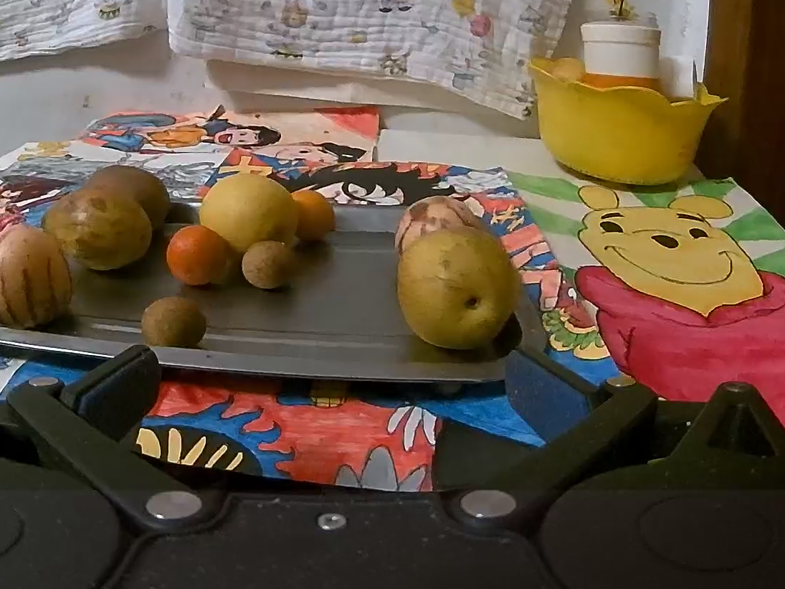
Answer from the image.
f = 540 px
To make the yellow citrus as far from the camera as the pear, which way would the yellow citrus need to move, away from the camera or toward the camera? Return JSON.
Answer:
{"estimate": "toward the camera"}
If the aim is to nudge the pear so it ends up nearer the yellow citrus, should the gripper contact the pear on its right or left side from the camera's perspective? Return JSON.
Answer:
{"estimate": "right"}
If you swept your gaze across the photo from one side edge to the other, which edge, left or right, should you start from to reach the yellow citrus as early as possible? Return JSON.
Answer:
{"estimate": "left"}
Suppose a straight sweep across the picture passes the pear and then the small orange at (198, 254). Does it end on the left or right side? Return JSON.
Answer:
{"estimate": "left"}
For which would a laser rangefinder at the camera measure a longer light flight time: the pear or the yellow citrus? Return JSON.
Answer:
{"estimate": "the yellow citrus"}
For someone facing the lens head-on, which arm, right or left, could reach the yellow bowl at (623, 131) without crossing their body? Return JSON.
Answer:
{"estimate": "left"}
